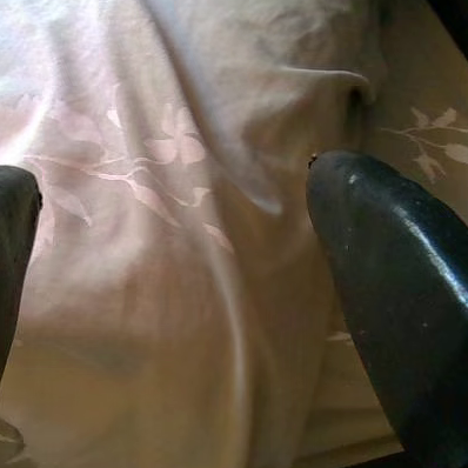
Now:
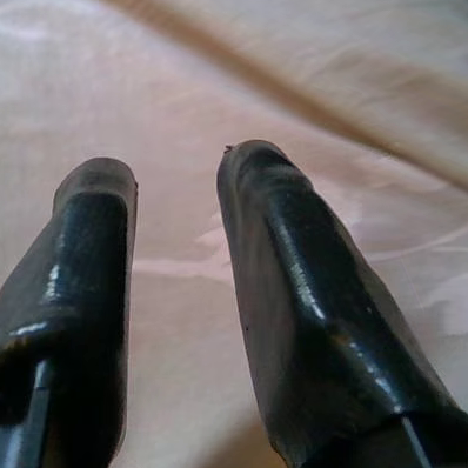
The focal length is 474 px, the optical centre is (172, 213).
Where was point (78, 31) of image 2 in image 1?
[222, 0]
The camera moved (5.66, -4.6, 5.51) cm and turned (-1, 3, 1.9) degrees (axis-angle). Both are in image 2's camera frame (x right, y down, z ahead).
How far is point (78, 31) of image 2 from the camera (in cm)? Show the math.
In image 1: (222, 0)
Lens distortion: small
Without the rotation = (222, 0) rotated by (1, -3, -1.9) degrees = (190, -10)
Parallax in x = 190 - 78 = 112 px
Pixels from centre = 190 - 172 = 18 px
Depth = (focal length × move right - pixels from centre × move ahead) / parallax = (474 × 5.66 - 18 × 5.51) / 112 = (2682.84 - 99.18) / 112 = 2583.66 / 112 = 23.1 cm
